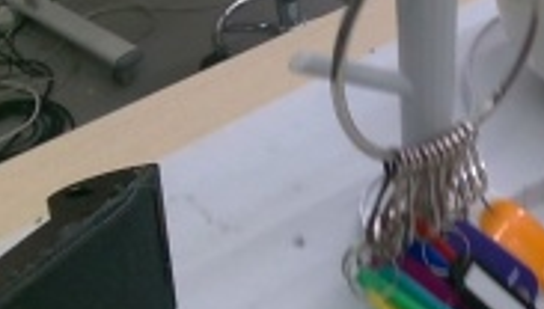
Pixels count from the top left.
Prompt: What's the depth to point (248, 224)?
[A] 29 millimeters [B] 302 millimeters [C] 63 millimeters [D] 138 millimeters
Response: B

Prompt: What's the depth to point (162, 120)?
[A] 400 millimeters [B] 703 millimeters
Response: A

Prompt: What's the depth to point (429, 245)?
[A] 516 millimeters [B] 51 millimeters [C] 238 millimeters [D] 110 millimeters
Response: C

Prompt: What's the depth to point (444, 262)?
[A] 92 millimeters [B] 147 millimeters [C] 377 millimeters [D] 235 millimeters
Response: D

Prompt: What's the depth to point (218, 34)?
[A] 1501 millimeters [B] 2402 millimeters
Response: A

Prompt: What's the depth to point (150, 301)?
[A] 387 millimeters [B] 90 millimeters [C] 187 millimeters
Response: B

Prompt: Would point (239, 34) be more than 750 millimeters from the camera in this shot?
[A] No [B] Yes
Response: B

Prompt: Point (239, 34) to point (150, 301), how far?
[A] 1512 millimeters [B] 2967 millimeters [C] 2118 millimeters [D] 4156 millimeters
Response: A

